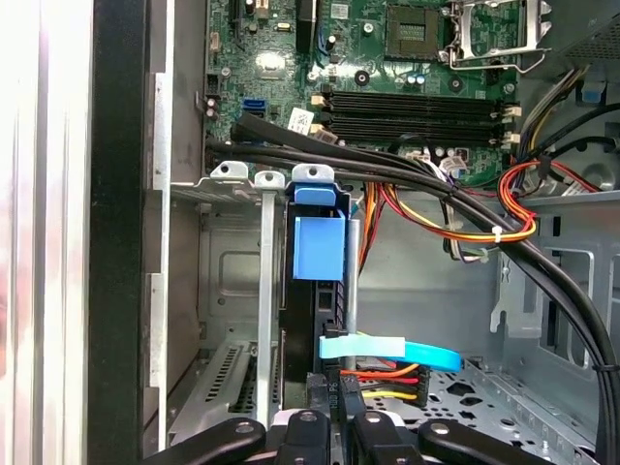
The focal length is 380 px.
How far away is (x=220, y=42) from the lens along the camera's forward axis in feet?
0.951

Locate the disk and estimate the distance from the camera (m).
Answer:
(318, 281), 0.168 m

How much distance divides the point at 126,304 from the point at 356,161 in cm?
15.0

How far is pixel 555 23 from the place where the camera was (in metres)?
0.271

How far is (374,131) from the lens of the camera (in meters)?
0.292

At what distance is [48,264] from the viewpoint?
0.307 meters

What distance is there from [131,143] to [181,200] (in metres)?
0.117

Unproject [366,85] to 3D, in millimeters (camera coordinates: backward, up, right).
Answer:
(-297, 118, 44)

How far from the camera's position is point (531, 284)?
0.266m

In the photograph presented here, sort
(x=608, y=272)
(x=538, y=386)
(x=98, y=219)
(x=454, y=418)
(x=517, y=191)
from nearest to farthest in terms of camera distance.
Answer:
1. (x=98, y=219)
2. (x=608, y=272)
3. (x=454, y=418)
4. (x=538, y=386)
5. (x=517, y=191)

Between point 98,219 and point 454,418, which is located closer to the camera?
point 98,219

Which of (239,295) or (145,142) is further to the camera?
(239,295)

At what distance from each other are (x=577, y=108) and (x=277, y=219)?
0.964 ft

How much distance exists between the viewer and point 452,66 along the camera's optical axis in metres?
0.299

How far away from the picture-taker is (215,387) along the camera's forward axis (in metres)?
0.222

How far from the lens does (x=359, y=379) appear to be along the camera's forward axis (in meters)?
0.169

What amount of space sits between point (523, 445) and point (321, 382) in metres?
0.133

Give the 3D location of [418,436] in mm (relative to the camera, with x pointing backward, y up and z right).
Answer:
(-107, -56, 31)
